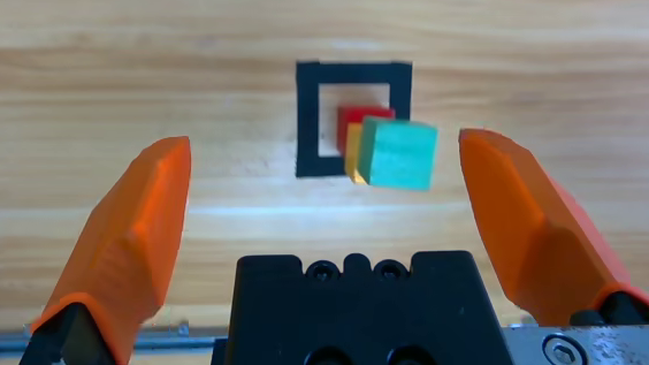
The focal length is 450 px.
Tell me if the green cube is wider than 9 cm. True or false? False.
